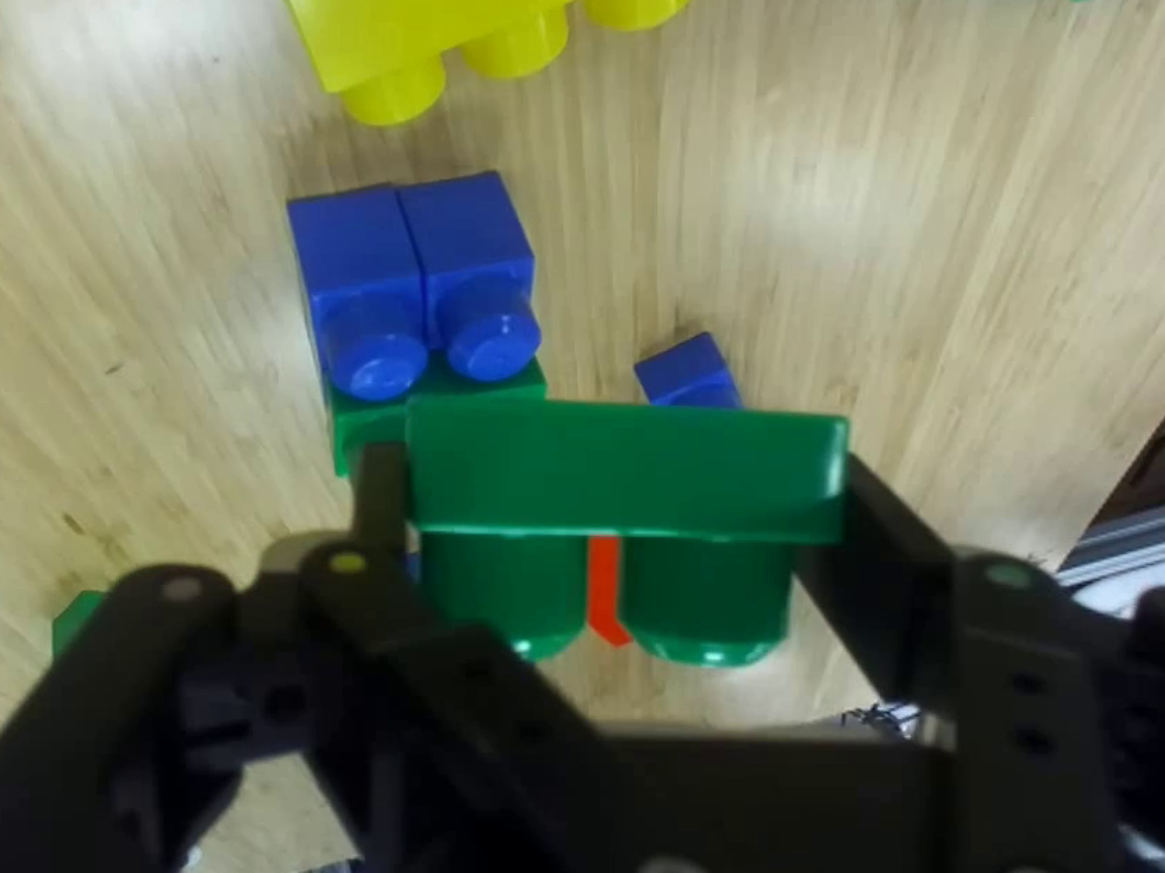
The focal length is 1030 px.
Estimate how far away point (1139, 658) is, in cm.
11.7
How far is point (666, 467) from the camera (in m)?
0.143
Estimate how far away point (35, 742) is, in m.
0.090
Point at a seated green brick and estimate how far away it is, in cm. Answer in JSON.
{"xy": [534, 467], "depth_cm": 14.2}
